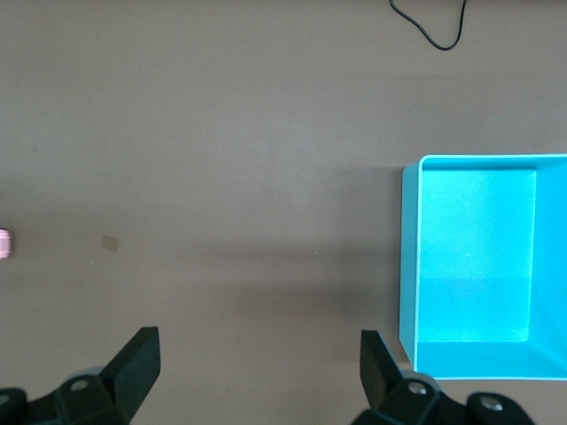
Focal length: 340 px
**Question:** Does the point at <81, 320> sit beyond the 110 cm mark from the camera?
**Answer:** No

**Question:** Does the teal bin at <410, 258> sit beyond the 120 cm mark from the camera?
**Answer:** No

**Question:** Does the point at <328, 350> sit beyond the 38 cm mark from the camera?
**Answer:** Yes

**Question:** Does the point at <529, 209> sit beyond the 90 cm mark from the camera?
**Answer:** No

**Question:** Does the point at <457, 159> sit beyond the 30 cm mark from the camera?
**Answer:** Yes

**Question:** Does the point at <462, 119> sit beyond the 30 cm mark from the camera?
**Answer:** Yes

